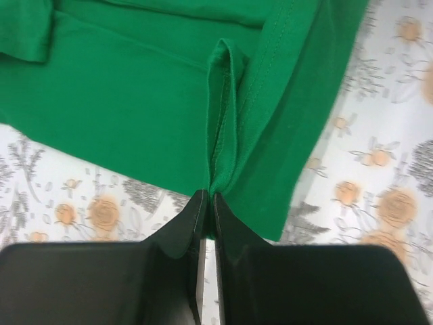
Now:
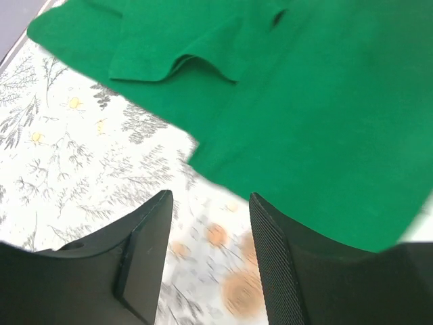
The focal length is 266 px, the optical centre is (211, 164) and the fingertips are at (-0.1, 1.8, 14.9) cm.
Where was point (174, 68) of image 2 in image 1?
out of view
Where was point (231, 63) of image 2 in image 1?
[23, 42]
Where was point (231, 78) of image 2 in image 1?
[28, 59]
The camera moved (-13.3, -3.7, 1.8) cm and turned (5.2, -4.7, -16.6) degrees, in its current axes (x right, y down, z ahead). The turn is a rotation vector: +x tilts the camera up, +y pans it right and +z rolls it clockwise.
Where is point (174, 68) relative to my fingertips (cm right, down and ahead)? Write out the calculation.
Match in image 1: out of view, so can't triangulate
Depth by eye ≈ 25.1 cm
Right of the camera = (x - centre x) × depth / focal length = (174 - 211) × 25.1 / 266 = -3.5 cm
Down from the camera = (y - centre y) × depth / focal length = (68 - 164) × 25.1 / 266 = -9.1 cm
Offset = (right, down, depth) - fingertips = (-3.5, -9.1, 25.1) - (-0.1, 1.8, 14.9) = (-3.4, -10.9, 10.2) cm
Between the fingers? no
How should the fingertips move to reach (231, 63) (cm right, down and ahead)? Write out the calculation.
Match in image 1: (23, 42)
Lens distortion: small
Corrected for the turn = (23, 42) rotated by (-5.2, 4.7, 16.6) degrees = (96, 34)
Disparity in x = 96 - 231 = -135 px
Pixels from centre = 96 - 211 = -115 px
Depth = (focal length × move right - pixels from centre × move ahead) / disparity = (266 × (-13.3) - (-115) × 1.8) / (-135) = (-3537.8 - (-207)) / (-135) = -3330.8 / (-135) = 24.7 cm
Right of the camera = (x - centre x) × depth / focal length = (231 - 211) × 24.7 / 266 = 1.9 cm
Down from the camera = (y - centre y) × depth / focal length = (63 - 164) × 24.7 / 266 = -9.4 cm
Offset = (right, down, depth) - fingertips = (1.9, -9.4, 24.7) - (-0.1, 1.8, 14.9) = (2.0, -11.2, 9.8) cm
Between the fingers? no
